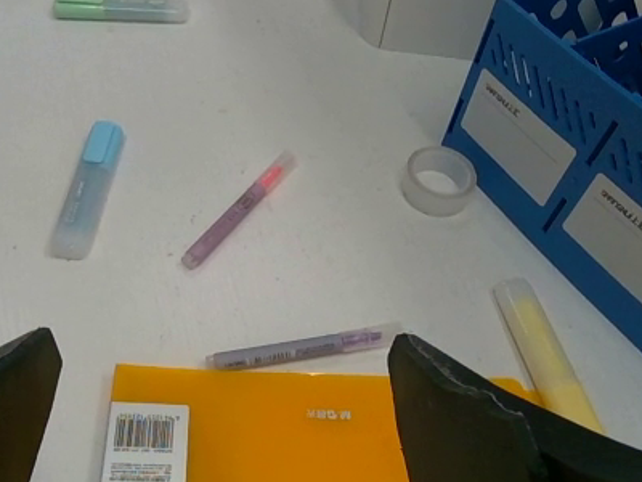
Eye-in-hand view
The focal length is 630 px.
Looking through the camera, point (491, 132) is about 45cm away.
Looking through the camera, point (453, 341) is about 39cm away.
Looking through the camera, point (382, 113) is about 52cm away.
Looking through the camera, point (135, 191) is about 43cm away.
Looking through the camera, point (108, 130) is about 45cm away.
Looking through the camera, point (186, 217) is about 43cm away.
